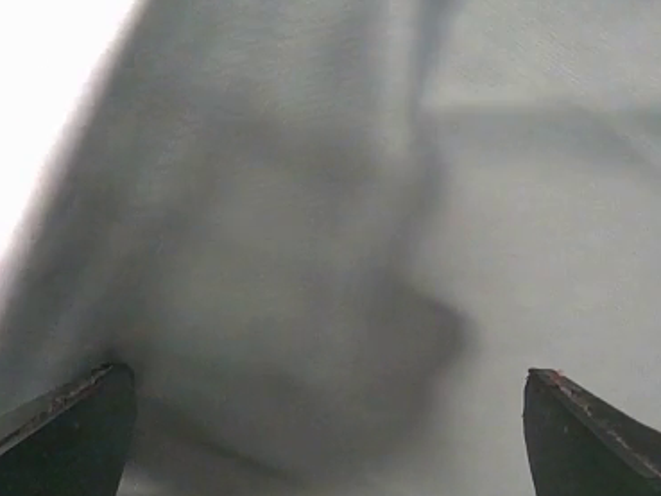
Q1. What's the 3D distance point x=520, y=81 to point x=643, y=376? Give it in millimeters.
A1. ~94 millimeters

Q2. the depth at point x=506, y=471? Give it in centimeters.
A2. ~19.1 centimeters

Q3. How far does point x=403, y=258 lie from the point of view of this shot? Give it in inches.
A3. ~6.4 inches

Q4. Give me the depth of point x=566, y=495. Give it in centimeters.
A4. ~11.5 centimeters

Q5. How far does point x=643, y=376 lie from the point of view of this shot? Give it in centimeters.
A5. ~19.2 centimeters

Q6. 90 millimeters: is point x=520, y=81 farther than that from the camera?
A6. Yes

